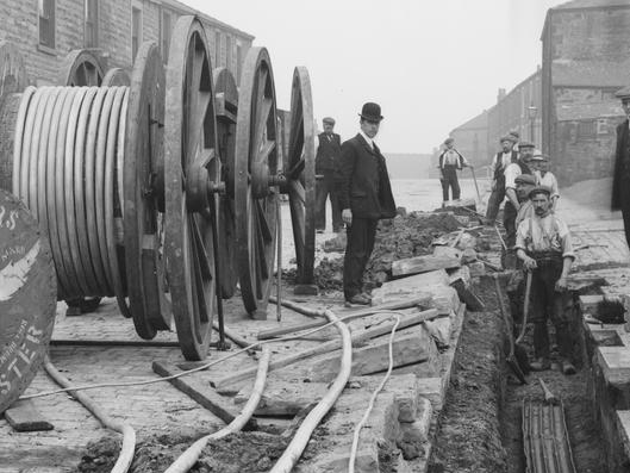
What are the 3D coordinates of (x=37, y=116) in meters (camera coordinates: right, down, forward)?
(-2.11, -0.91, 7.45)

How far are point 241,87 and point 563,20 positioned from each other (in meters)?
3.65

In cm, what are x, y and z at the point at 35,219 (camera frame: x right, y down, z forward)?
(-169, -10, 593)

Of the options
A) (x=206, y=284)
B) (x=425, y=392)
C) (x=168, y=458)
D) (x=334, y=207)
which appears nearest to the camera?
(x=168, y=458)

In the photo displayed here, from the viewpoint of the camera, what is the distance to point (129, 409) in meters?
6.13

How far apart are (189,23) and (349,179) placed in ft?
10.1

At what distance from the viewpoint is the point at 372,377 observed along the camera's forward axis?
624cm

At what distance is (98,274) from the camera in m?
7.48

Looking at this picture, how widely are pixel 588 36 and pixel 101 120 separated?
8.38 m

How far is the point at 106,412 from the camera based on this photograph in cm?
600

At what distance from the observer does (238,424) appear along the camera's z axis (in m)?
5.04

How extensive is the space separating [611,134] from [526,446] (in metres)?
7.02

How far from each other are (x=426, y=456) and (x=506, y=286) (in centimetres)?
858

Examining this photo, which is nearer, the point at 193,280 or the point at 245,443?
the point at 245,443

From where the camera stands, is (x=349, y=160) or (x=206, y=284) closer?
(x=206, y=284)

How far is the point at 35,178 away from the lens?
7308 mm

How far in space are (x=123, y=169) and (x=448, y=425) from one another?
2.94 m

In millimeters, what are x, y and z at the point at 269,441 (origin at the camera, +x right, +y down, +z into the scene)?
(-211, 948, 4627)

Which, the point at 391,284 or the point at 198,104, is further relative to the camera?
the point at 391,284

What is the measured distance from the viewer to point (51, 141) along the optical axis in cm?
731

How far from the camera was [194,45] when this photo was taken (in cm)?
752

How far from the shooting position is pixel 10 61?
313 inches

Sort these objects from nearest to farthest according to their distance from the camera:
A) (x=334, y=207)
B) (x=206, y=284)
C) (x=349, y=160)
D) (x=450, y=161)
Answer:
(x=206, y=284) < (x=349, y=160) < (x=334, y=207) < (x=450, y=161)
